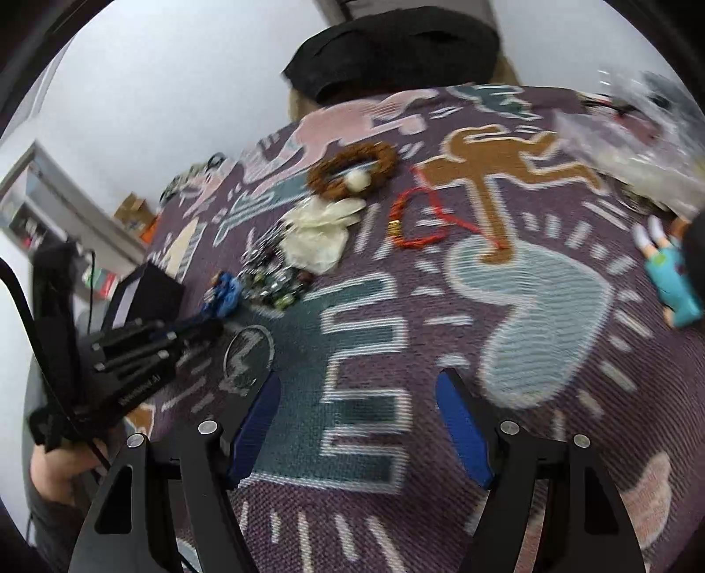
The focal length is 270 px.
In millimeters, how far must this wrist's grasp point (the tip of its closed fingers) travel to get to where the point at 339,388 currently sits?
30

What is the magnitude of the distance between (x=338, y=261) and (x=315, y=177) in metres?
0.107

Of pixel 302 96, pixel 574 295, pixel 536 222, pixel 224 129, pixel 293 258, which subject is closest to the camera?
pixel 574 295

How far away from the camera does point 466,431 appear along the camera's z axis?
0.246ft

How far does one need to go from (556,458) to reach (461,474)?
0.068 m

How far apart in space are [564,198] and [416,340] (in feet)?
0.542

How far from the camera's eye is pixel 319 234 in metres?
0.204

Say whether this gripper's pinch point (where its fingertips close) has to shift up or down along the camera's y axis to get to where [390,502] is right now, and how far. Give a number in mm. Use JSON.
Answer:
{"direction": "down", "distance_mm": 65}

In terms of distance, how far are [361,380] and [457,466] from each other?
72 mm

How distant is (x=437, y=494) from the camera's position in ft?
0.345

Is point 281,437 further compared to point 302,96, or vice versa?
point 302,96

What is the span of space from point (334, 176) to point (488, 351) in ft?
0.745

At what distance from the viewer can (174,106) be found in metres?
1.116

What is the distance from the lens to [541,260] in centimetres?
14.3

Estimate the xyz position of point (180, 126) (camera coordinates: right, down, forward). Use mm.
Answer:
(-1205, -1211, 1264)

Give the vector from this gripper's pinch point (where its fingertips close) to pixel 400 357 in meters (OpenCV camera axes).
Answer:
(0.024, -0.006, 0.021)

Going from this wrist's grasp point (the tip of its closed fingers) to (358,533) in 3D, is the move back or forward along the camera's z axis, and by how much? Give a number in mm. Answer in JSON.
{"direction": "back", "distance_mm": 23}

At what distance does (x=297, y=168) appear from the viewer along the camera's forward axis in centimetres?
31.2

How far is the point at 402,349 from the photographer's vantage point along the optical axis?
152 millimetres

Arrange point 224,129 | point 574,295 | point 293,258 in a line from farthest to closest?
1. point 224,129
2. point 293,258
3. point 574,295

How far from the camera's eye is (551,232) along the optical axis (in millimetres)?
148

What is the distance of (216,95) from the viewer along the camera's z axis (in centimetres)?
113.7

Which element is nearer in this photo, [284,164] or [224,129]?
[284,164]

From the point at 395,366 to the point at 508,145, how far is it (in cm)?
23.5

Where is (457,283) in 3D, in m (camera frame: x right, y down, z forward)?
(0.061, -0.012, 0.159)

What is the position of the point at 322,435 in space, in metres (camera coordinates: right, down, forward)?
(-0.020, 0.076, 0.143)

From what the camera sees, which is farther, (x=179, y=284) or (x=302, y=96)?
(x=302, y=96)
